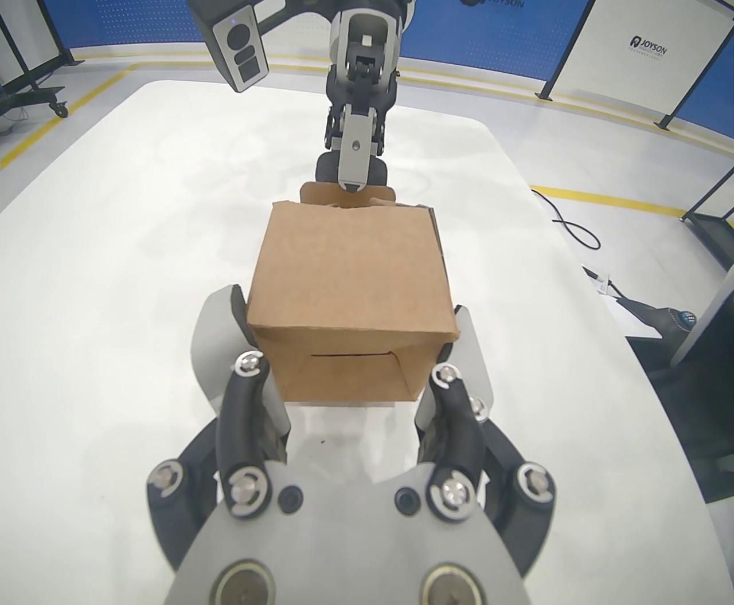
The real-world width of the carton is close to 3.2 inches.
